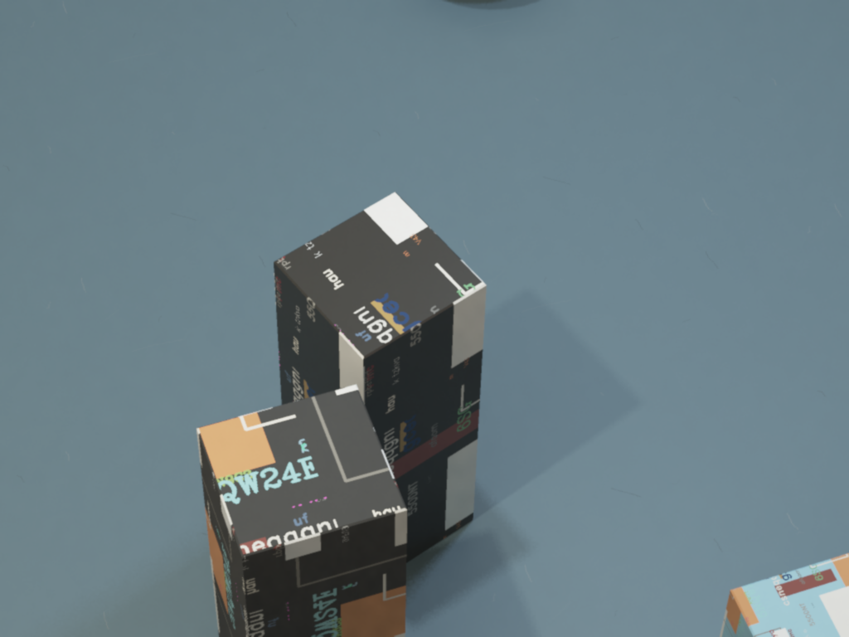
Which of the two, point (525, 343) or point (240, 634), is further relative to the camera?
point (525, 343)

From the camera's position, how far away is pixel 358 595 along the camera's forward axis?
1.05m

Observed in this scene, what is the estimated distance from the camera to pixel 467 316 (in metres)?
1.09

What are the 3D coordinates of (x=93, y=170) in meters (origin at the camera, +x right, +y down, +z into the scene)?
(-0.189, -0.085, 1.383)

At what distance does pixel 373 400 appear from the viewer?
1.09 m

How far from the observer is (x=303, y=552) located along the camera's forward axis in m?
1.01

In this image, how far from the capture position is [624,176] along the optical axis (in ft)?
4.55

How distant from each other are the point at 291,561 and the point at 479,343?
0.527ft

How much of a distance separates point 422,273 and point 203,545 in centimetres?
22.8

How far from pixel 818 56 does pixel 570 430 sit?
0.31 metres

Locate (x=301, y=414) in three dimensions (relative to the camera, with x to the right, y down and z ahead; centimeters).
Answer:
(-5.3, 4.1, 104.1)

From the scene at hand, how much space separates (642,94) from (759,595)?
407 millimetres

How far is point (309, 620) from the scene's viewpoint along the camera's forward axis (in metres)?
1.06

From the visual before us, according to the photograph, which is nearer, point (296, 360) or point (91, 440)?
point (296, 360)

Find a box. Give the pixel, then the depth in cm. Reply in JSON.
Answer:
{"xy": [395, 349], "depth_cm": 107.3}

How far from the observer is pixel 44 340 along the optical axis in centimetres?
131.0

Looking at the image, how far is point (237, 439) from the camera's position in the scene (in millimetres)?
1033
